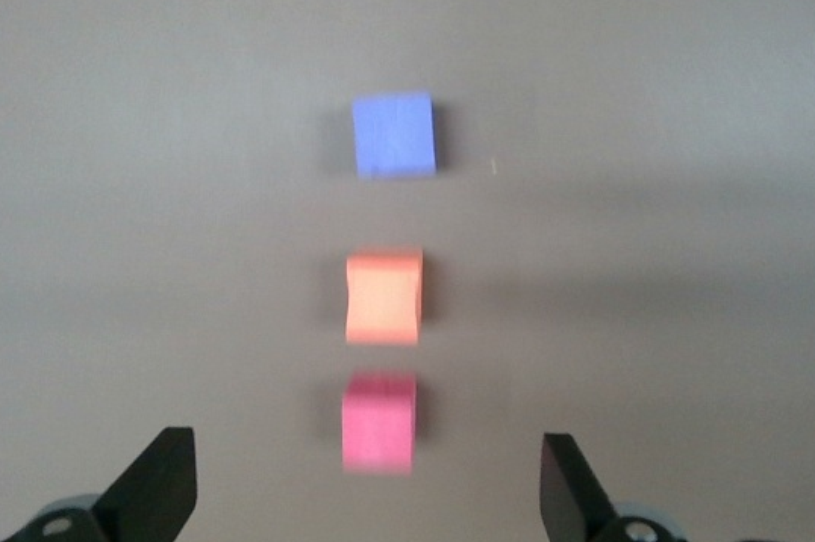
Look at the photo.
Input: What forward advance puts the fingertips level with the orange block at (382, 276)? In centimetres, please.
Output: 35.0
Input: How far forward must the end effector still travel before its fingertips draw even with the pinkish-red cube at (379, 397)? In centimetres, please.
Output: 33.4
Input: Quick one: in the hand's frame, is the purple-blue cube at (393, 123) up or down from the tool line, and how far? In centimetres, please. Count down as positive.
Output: -13.0
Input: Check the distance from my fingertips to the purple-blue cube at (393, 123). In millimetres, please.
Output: 331
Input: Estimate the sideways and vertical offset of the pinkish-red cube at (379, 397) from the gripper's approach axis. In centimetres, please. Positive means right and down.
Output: -1.3, 9.9
